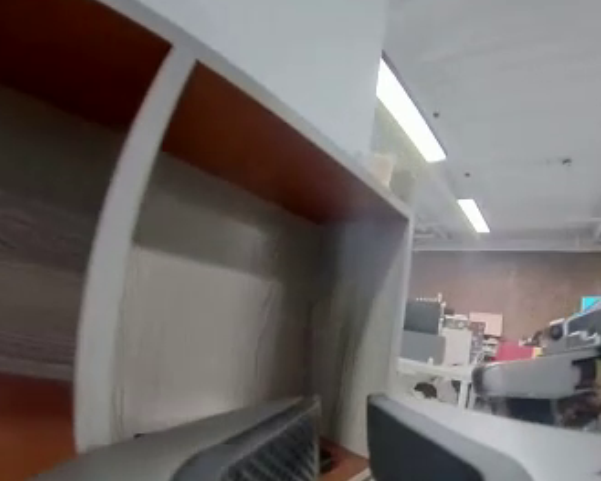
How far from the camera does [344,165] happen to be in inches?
8.06

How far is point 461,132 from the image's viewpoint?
221.4cm

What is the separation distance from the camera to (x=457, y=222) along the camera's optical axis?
3.73 metres

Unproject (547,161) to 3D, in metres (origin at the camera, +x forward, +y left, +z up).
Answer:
(2.117, -2.436, 0.846)

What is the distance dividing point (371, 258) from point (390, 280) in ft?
0.12

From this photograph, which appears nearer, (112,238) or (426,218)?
(112,238)

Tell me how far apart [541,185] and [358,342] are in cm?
360.5

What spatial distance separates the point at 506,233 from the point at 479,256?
597 millimetres

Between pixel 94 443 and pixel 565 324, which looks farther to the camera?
pixel 565 324

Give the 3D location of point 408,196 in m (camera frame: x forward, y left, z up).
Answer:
(0.293, -0.119, 0.050)

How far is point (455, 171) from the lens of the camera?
2.82m

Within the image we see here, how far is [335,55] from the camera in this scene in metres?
0.42

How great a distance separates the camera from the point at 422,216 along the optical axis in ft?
12.46

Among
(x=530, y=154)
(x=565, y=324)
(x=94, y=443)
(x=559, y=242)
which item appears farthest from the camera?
(x=559, y=242)

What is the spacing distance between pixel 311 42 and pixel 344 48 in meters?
0.09

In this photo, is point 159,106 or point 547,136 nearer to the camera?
point 159,106

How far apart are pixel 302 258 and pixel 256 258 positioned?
68 mm

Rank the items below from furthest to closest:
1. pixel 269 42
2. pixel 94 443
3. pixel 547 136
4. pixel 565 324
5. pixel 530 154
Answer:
pixel 530 154 → pixel 547 136 → pixel 269 42 → pixel 565 324 → pixel 94 443

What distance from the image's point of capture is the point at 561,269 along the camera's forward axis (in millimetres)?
3150

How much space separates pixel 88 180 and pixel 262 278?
190 millimetres

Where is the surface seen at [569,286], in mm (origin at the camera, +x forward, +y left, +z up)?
(3018, -4022, -618)

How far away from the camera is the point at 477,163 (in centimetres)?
255.4

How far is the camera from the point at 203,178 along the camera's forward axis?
0.26 meters
